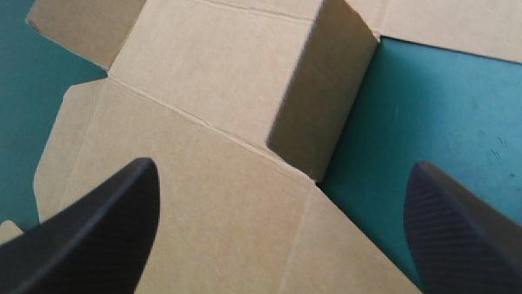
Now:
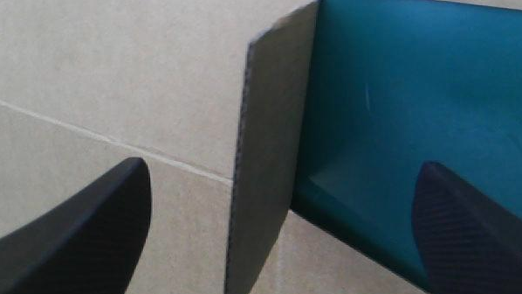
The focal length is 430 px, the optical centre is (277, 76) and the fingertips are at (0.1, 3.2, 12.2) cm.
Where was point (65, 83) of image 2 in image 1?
[191, 83]
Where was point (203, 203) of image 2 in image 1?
[255, 179]
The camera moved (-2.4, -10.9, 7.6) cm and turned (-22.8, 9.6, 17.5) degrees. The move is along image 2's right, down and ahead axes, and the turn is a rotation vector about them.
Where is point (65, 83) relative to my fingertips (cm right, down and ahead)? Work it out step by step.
Match in image 1: (191, 83)
Lens distortion: small
Corrected for the turn = (191, 83) rotated by (22.8, -9.6, -17.5) degrees = (83, -56)
Disparity in y = -56 - 83 = -139 px
Pixels from centre = -56 - 76 = -132 px
Depth = (focal length * move down - pixels from centre * move ahead) / disparity = (430 * (-10.9) - (-132) * 7.6) / (-139) = (-4687 - (-1003.2)) / (-139) = -3683.8 / (-139) = 26.5 cm
Right of the camera ~ -12.9 cm
Down from the camera ~ 0.4 cm
From the fingertips = (right, down, depth) - fingertips = (-12.9, 0.4, 26.5) - (0.1, 3.2, 12.2) = (-13.0, -2.8, 14.3) cm
Is that point where the fingertips would close? no
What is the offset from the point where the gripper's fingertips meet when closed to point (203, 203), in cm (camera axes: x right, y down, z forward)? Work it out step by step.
Match in image 1: (255, 179)
Lens distortion: small
Corrected for the turn = (255, 179) rotated by (22.8, -9.6, -17.5) degrees = (189, 21)
Disparity in y = 21 - 203 = -182 px
Pixels from centre = 21 - 76 = -55 px
Depth = (focal length * move down - pixels from centre * move ahead) / disparity = (430 * (-10.9) - (-55) * 7.6) / (-182) = (-4687 - (-418)) / (-182) = -4269 / (-182) = 23.5 cm
Right of the camera = (x - centre x) * depth / focal length = (203 - 277) * 23.5 / 430 = -4.0 cm
Down from the camera = (y - centre y) * depth / focal length = (203 - 76) * 23.5 / 430 = 6.9 cm
From the fingertips = (right, down, depth) - fingertips = (-4.0, 6.9, 23.5) - (0.1, 3.2, 12.2) = (-4.1, 3.7, 11.3) cm
Is that point where the fingertips would close? no
